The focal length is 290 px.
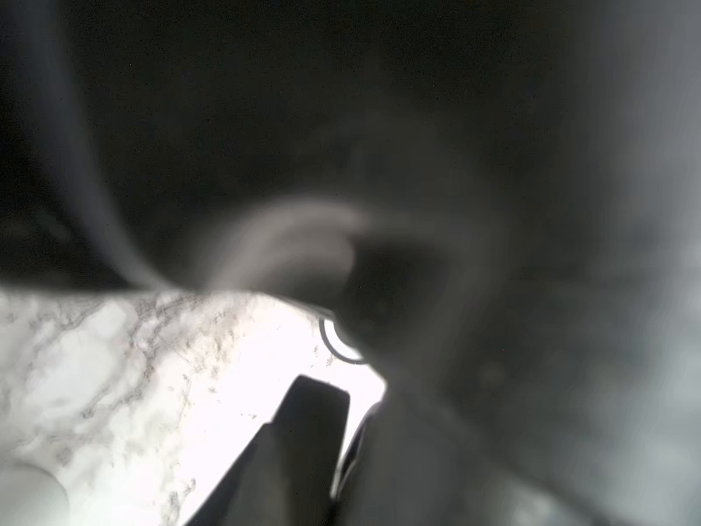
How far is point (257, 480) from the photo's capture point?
0.203 ft

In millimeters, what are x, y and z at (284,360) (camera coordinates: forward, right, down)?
(244, -55, 76)

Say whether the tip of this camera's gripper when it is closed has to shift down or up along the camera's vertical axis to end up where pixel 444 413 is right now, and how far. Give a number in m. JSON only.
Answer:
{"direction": "up", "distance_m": 0.030}

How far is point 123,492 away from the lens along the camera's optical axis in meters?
0.243

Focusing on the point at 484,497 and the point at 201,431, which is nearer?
the point at 484,497

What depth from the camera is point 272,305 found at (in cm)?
24.2

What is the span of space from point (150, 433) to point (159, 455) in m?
0.019

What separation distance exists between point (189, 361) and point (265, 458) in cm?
21.2

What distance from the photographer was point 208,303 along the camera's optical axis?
0.241 m

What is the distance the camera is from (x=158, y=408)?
9.52 inches

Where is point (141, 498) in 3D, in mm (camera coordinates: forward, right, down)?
(244, -174, 184)

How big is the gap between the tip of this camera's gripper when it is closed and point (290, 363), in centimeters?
16.0

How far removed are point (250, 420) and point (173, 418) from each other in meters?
0.063

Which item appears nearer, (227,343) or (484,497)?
(484,497)

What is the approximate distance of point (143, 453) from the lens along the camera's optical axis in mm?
243

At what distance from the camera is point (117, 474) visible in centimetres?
24.3

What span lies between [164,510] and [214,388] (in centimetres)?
10.6

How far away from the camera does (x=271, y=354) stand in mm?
244

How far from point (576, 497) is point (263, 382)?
237 mm

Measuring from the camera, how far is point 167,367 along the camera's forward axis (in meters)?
0.241

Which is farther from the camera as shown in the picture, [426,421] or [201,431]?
[201,431]

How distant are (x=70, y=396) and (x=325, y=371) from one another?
208mm

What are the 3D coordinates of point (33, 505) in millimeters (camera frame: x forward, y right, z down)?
(217, -234, 168)

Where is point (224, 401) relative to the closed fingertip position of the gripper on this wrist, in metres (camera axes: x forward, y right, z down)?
(0.149, -0.105, 0.056)

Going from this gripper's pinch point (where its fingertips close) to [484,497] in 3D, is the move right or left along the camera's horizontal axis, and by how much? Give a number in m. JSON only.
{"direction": "right", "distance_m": 0.017}
